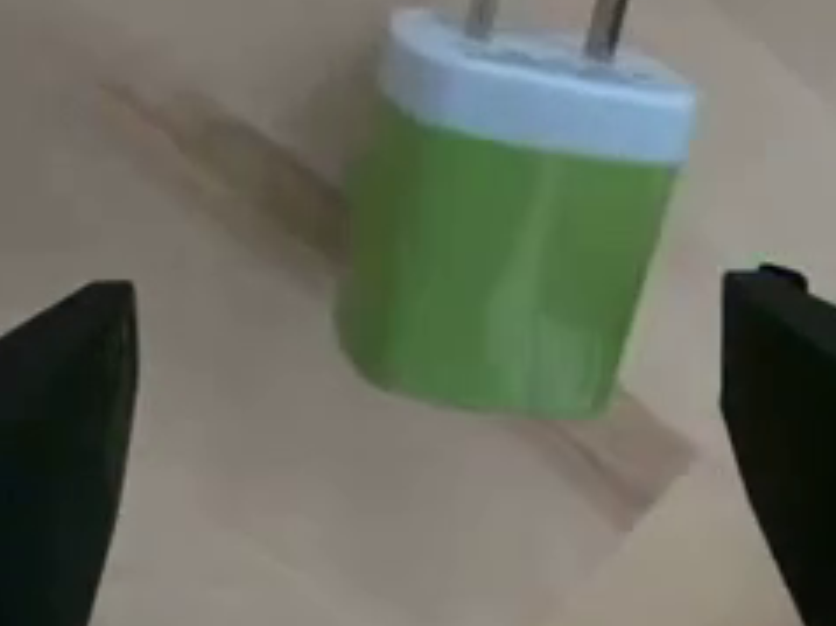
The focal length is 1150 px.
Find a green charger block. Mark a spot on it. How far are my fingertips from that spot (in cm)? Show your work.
Where the fingertips would meet: at (460, 342), depth ≈ 10.9 cm
Green charger block: at (512, 239), depth ≈ 11.9 cm
Forward = object depth − fingertip depth = 11.9 − 10.9 = 1.0 cm
Right of the fingertips ≈ 0.6 cm
Down from the fingertips ≈ -0.9 cm
Straight-line distance = √(forward² + right² + down²) = √(1.0² + 0.6² + (-0.9)²) = 1.5 cm
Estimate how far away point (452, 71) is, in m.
0.116
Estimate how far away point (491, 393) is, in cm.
12.3
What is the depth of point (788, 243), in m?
0.151
